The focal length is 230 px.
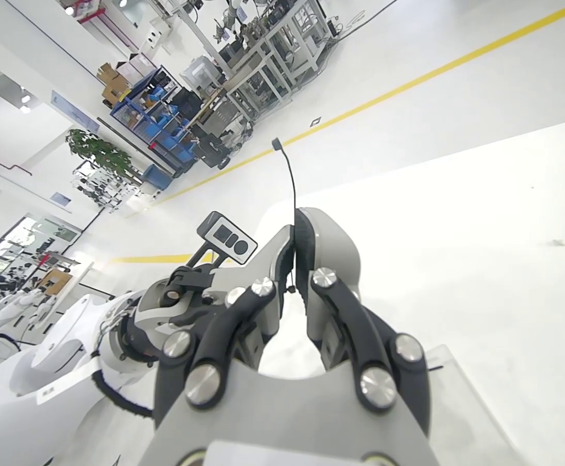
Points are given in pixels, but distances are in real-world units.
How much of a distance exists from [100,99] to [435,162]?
558.6 cm

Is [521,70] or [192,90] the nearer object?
[521,70]

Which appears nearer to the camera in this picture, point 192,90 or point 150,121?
point 192,90

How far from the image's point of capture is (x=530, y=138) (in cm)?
31.0

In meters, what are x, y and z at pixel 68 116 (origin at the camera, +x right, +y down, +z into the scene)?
(-3.928, -2.161, 4.340)

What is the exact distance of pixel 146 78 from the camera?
4.08m

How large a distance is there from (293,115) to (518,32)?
222.2cm

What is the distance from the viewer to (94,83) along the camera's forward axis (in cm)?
405.7

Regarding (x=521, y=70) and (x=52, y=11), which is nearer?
(x=521, y=70)

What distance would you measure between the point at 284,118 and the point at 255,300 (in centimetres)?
356.4

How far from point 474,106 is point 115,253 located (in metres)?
5.28

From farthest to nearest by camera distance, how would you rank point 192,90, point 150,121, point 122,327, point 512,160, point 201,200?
point 150,121 → point 192,90 → point 201,200 → point 512,160 → point 122,327

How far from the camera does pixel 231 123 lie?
13.353 feet

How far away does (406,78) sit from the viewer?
1.92 meters

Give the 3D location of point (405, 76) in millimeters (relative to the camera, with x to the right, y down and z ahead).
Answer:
(1110, -1419, 1952)

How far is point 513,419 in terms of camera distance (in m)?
0.19

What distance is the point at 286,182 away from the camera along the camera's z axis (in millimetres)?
2125

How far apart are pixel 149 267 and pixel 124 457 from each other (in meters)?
1.93

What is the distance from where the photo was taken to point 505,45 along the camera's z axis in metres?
1.46

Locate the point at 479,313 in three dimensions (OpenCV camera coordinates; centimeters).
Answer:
(20.9, 8.5, 23.8)

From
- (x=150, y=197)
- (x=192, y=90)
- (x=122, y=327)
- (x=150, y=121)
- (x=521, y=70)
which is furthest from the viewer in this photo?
(x=150, y=197)

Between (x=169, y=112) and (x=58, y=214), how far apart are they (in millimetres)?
3376

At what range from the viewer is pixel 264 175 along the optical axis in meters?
2.54
